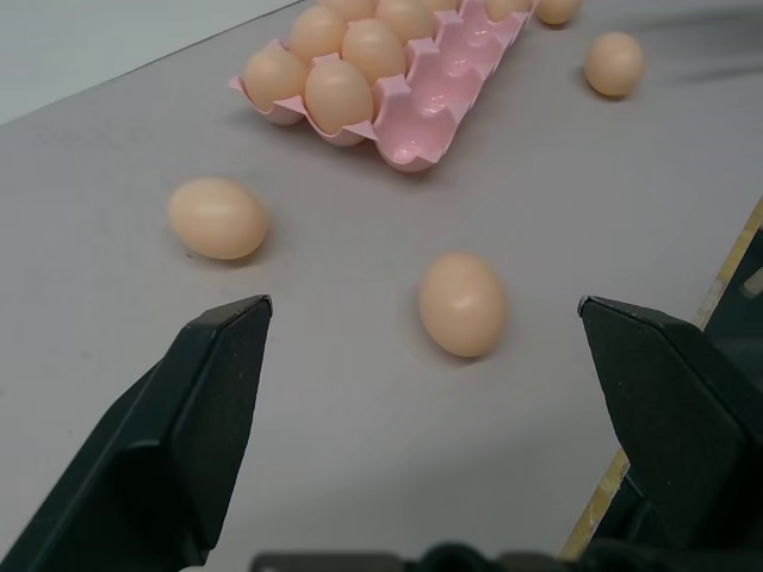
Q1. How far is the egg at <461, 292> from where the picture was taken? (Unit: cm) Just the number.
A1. 19.6

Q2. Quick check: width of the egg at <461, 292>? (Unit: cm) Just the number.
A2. 3.8

